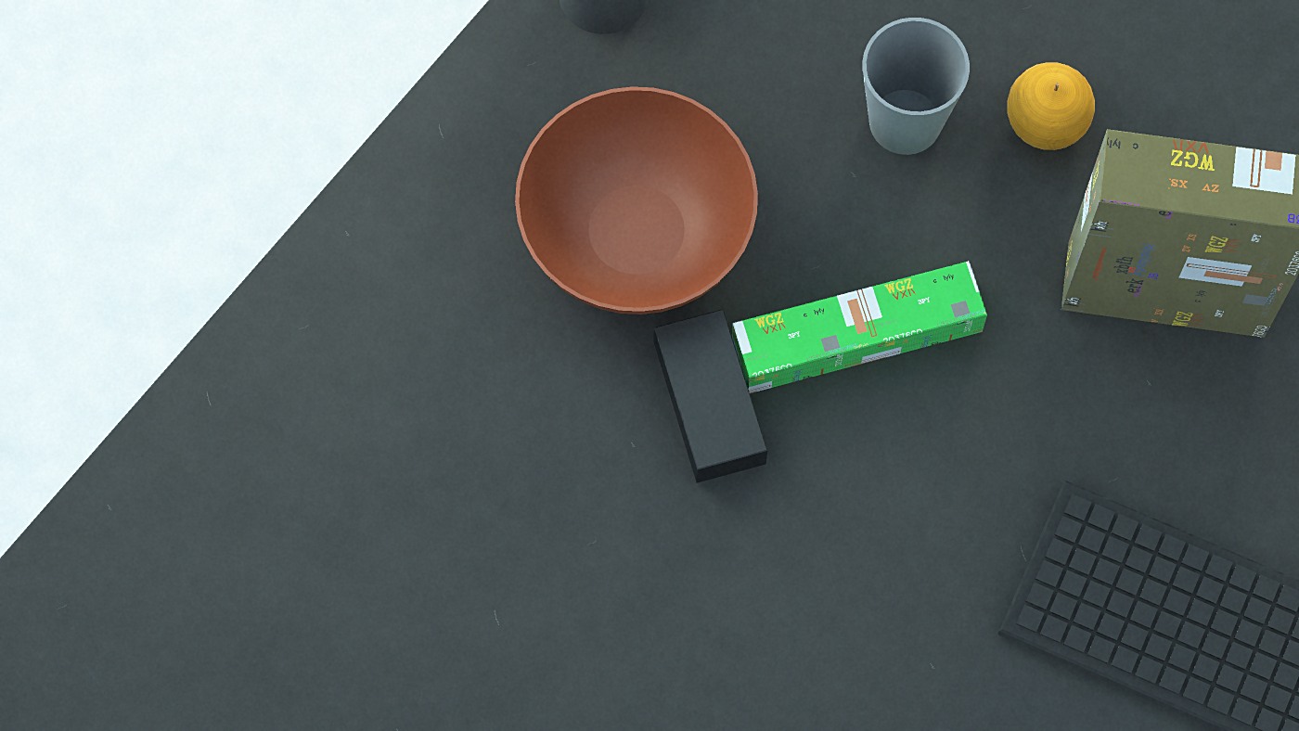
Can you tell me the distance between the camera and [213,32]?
3625 mm

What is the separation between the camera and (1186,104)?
256.4 centimetres

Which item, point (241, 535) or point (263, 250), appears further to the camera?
point (263, 250)

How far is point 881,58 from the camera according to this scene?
8.217 ft

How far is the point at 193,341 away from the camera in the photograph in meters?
2.495

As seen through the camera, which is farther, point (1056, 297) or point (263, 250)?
point (263, 250)

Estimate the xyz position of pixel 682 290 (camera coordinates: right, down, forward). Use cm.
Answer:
(2.5, -5.8, 248.6)

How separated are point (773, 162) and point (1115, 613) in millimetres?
448

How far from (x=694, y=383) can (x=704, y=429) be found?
0.038 meters

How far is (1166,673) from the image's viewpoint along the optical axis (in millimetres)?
2392

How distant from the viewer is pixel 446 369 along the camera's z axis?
248.8 cm

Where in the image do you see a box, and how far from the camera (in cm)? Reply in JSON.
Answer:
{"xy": [710, 396], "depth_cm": 244.4}

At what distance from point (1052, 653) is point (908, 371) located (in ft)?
0.814

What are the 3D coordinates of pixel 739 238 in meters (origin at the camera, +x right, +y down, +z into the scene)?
(0.069, -0.097, 2.478)

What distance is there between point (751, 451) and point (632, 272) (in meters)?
0.183

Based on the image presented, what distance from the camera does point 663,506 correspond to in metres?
2.452

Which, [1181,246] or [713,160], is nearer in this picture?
[1181,246]

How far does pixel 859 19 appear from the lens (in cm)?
258.8
